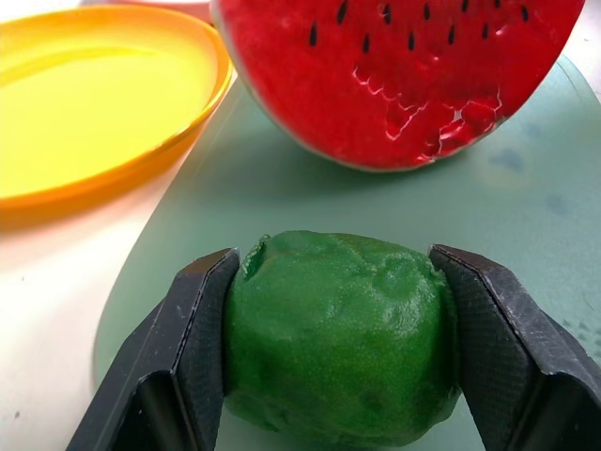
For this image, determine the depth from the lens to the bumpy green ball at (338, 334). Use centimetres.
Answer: Approximately 7.2 cm.
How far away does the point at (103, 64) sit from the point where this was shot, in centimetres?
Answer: Approximately 24.8 cm.
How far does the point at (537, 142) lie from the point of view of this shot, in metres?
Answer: Approximately 0.186 m.
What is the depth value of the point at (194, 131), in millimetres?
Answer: Approximately 183 mm.
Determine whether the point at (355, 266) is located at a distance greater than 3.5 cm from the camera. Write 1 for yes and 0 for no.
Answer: 1
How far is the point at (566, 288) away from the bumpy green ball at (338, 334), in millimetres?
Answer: Approximately 106 mm.
